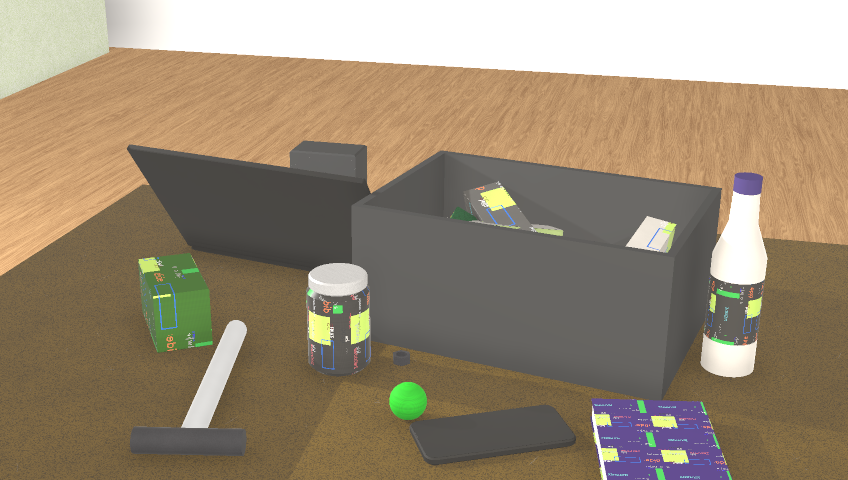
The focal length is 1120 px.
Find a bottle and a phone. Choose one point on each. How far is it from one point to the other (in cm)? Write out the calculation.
Bottle: pixel (736, 285), depth ≈ 124.1 cm
Phone: pixel (491, 434), depth ≈ 114.0 cm
Difference in the image plane ≈ 31.4 cm
Depth difference = 124.1 - 114.0 = 10.1 cm
Total distance = √(difference in the image plane² + depth difference²) = √(31.4² + 10.1²) = 33.0 cm
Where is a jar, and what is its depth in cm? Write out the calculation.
Location: (338, 319)
Opposite edges: (337, 263), (339, 375)
Apparent size = √((339 - 337)² + (375 - 263)²) = 112 px
Physical size ≈ 12.7 cm
Depth = focal length × physical size / apparent size = 1120 × 12.7 / 112 = 127.0 cm
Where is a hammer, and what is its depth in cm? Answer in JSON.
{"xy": [200, 412], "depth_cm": 114.4}
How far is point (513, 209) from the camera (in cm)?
138.4
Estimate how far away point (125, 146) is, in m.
4.47
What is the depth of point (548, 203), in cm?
147.9
